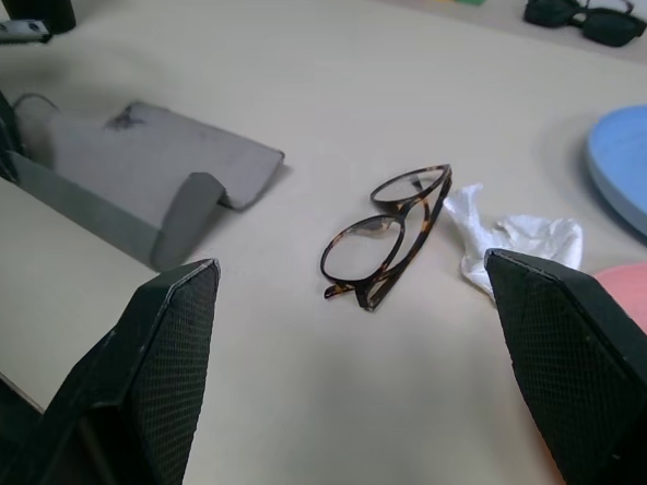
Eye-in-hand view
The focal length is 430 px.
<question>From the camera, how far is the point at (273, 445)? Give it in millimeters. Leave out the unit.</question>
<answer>176</answer>
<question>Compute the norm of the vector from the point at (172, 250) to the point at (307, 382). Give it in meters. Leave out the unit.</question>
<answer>0.098</answer>
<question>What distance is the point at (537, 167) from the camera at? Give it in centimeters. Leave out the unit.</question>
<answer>33.1</answer>
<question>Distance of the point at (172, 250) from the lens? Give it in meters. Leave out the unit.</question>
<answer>0.224</answer>
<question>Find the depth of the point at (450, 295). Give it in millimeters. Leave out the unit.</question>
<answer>240</answer>
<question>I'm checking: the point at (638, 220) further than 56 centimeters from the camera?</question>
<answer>no</answer>
